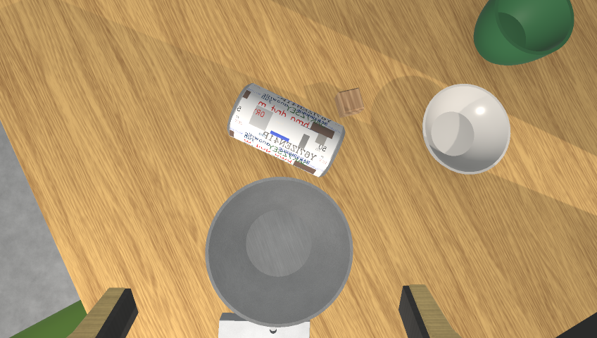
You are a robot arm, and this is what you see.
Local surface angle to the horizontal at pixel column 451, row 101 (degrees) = 49
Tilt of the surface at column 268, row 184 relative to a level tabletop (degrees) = 69
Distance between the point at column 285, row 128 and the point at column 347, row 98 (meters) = 0.10
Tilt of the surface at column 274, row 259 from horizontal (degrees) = 0
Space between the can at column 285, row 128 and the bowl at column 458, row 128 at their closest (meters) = 0.10
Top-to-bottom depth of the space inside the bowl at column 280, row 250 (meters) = 0.06
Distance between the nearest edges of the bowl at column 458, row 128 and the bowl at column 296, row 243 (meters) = 0.14
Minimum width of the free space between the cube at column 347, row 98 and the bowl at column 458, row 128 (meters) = 0.07
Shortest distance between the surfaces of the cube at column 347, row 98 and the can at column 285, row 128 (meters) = 0.02
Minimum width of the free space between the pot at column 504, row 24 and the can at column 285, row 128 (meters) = 0.21
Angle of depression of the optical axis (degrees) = 83
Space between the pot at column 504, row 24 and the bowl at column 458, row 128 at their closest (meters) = 0.05
